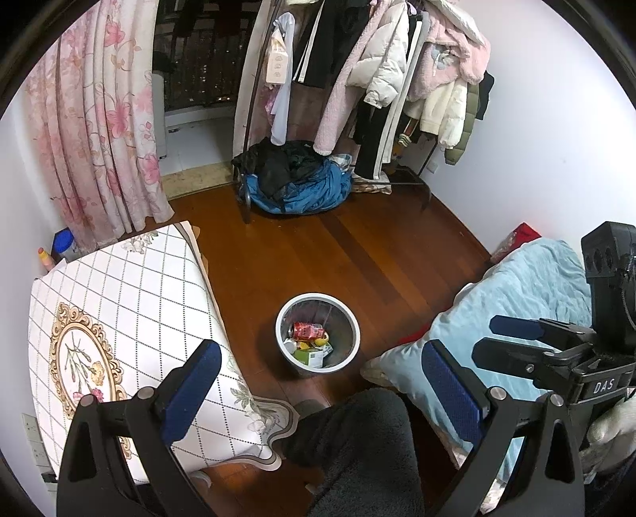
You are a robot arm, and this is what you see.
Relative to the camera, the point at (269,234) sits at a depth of 1.192 meters.
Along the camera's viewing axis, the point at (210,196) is 1.269 meters out.
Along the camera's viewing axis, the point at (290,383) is 0.805 meters out.
